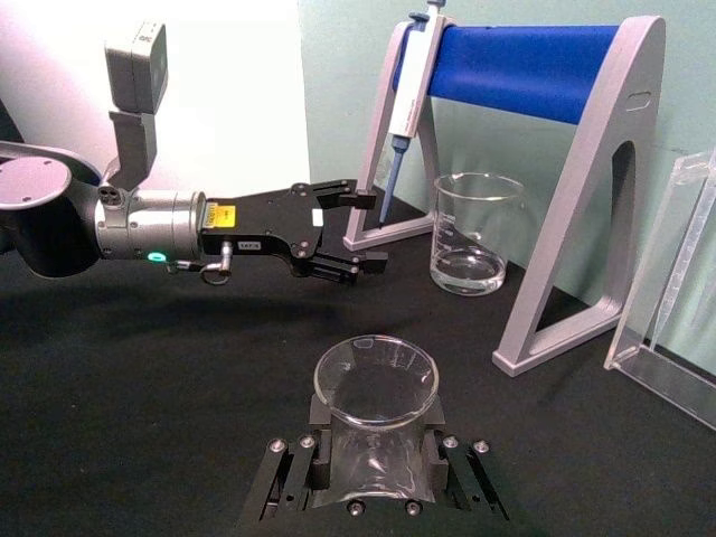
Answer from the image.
Q1. camera to the surface at (547, 153) distance pls
(A) 0.692 m (B) 0.479 m
A1. (B)

Q2. Say whether the surface at (213, 451) is located less than 0.54 m from the camera that shot this.
(A) No (B) Yes
A2. (B)

Q3. I need to know which of the surface at (152, 518) and the surface at (554, 205) is farther from the camera.
(A) the surface at (554, 205) (B) the surface at (152, 518)
A3. (A)

